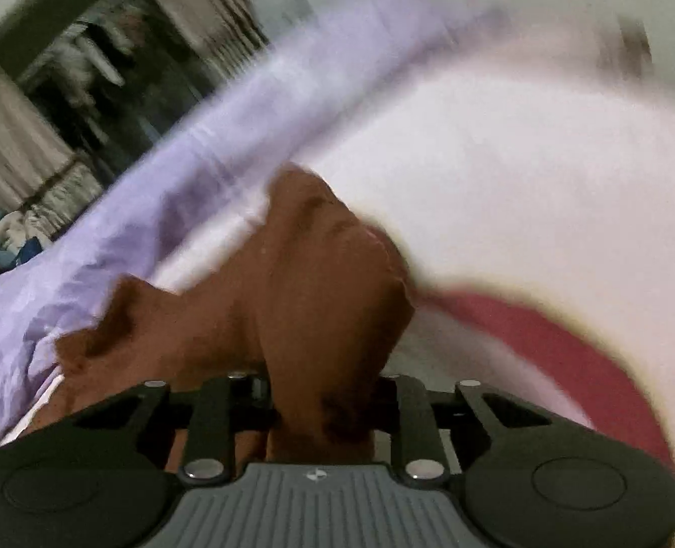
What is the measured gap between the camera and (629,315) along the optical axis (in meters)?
0.12

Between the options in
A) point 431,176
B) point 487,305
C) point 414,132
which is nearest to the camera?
point 487,305

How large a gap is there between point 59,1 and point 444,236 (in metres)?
3.19

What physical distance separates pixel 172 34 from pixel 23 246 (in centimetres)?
195.5

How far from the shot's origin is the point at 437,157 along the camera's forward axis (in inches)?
10.86

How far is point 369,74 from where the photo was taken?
44.8 centimetres

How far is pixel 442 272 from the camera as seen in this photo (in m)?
0.20

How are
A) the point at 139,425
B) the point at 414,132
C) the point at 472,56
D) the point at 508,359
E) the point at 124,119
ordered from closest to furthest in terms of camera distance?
1. the point at 139,425
2. the point at 508,359
3. the point at 414,132
4. the point at 472,56
5. the point at 124,119

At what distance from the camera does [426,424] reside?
2.87 inches

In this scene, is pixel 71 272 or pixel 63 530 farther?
pixel 71 272

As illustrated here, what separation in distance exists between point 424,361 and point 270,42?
8.160ft

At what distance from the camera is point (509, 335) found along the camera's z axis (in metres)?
0.15

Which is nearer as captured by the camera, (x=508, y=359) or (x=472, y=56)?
(x=508, y=359)

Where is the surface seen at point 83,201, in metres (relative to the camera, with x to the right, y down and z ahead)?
(-1.576, -0.452, 1.927)

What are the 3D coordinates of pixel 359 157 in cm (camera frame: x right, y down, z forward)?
(2.2, -11.1, 34.6)

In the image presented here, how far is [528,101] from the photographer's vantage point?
25.9 centimetres

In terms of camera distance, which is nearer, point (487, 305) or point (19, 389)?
point (487, 305)

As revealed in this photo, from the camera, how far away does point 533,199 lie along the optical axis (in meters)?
0.20

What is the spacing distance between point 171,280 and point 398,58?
41.7 cm

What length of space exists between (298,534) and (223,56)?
2.52 metres

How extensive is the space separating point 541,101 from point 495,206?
13.1cm

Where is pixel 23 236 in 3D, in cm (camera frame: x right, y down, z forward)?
(-199.3, -24.0, 177.0)

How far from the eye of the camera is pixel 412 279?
0.21 metres
